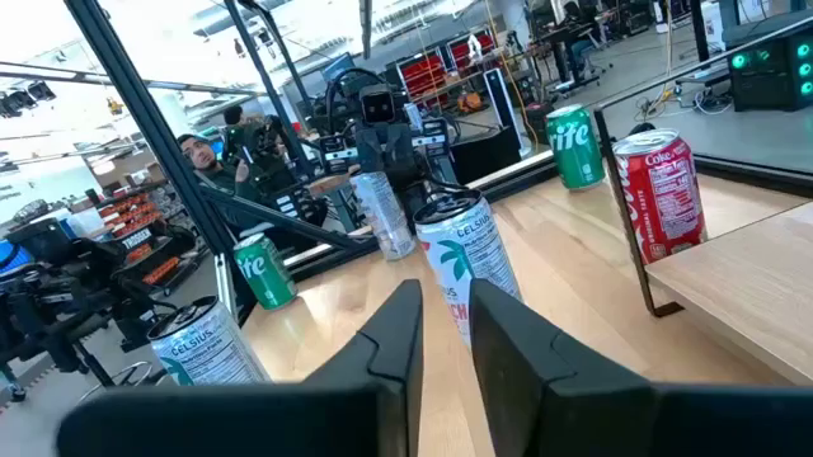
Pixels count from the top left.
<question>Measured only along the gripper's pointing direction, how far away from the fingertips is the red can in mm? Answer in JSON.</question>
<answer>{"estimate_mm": 243}</answer>
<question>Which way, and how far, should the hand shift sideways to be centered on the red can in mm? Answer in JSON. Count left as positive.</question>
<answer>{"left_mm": -191}</answer>
